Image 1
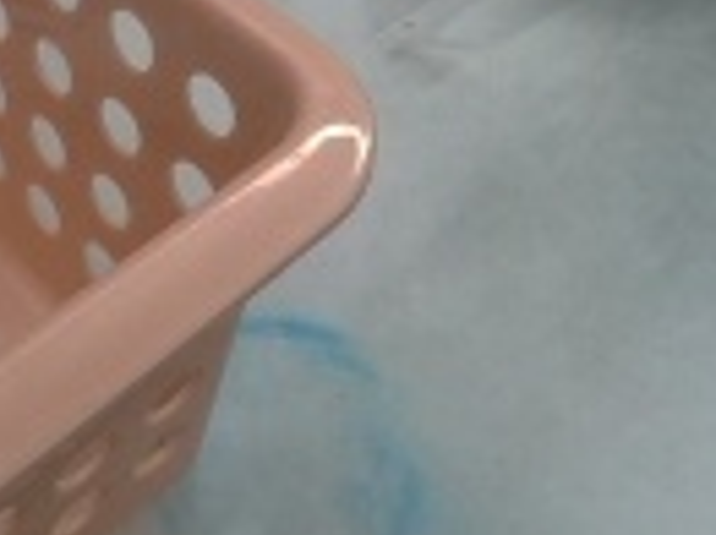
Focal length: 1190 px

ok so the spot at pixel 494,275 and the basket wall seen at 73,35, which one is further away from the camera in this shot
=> spot at pixel 494,275
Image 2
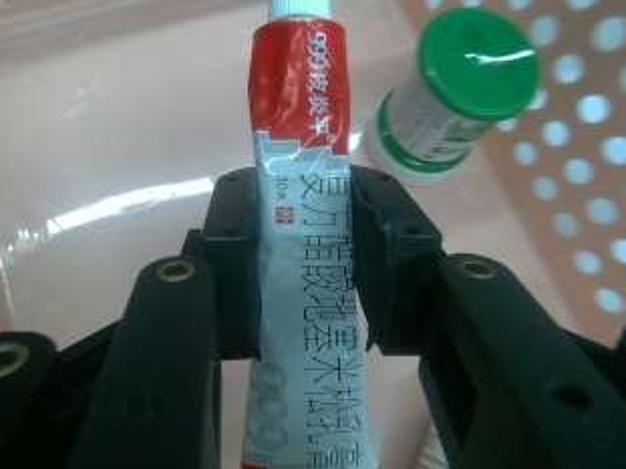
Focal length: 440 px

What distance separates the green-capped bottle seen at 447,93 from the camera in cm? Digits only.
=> 13.1
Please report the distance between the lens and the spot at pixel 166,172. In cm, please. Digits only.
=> 16.5
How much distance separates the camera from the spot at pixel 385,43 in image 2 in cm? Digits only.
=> 19.7
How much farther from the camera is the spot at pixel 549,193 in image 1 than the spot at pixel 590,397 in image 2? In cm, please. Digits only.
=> 19.3
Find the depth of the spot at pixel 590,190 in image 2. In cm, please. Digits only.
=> 15.2
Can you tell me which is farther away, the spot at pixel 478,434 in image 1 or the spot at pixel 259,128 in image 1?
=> spot at pixel 478,434 in image 1
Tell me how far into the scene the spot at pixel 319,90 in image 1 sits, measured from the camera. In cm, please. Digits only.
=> 13.2
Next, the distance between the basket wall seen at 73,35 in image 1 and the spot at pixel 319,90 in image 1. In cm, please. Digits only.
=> 4.6
